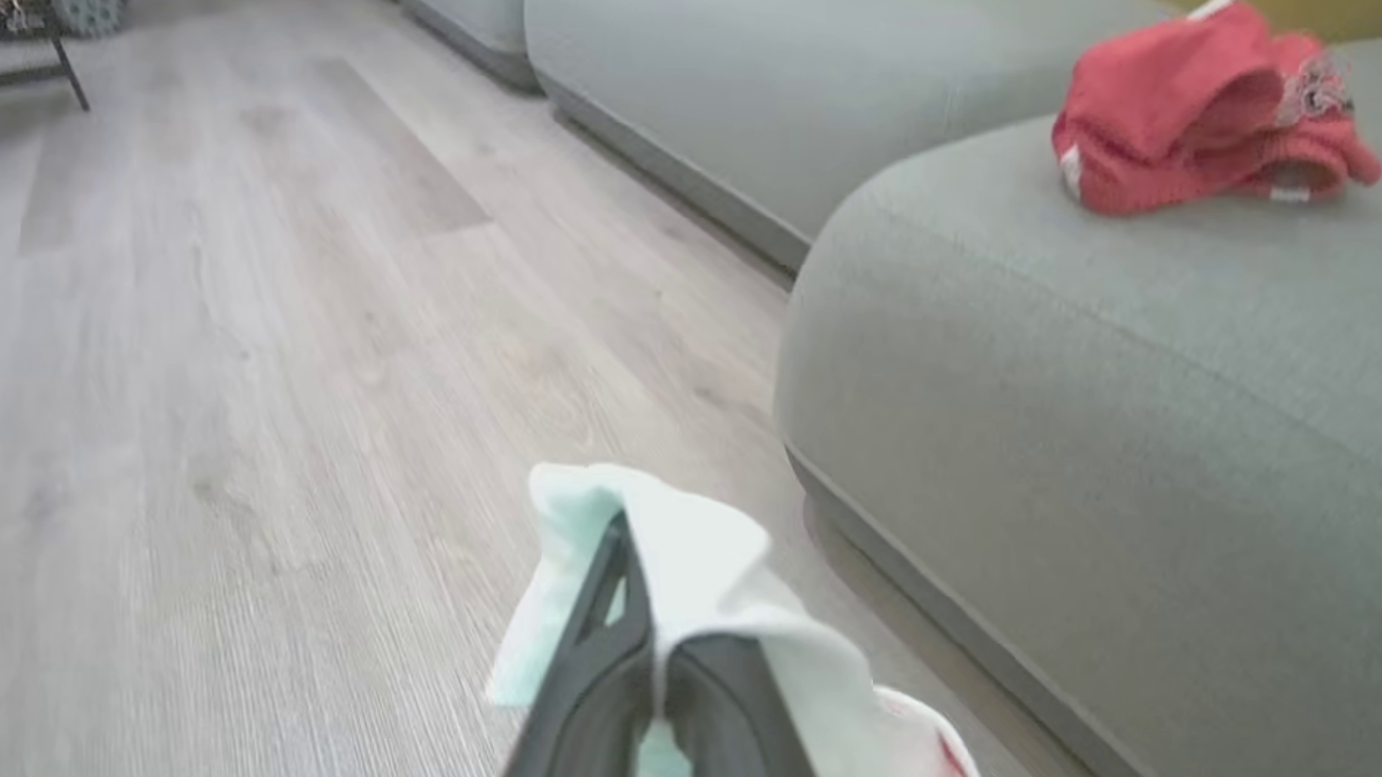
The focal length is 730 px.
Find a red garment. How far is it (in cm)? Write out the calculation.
Position in the image: (1206, 113)
Edges: (1061, 112), (1347, 91)
Size in the image = sqrt((1347 - 1061)**2 + (112 - 91)**2) = 287 px
True size ~ 16.3 cm
Distance from the camera = focal length * true size / size in the image = 730 * 16.3 / 287 = 41.5 cm
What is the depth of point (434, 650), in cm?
63.0
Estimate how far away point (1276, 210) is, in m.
0.42
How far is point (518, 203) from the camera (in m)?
1.31
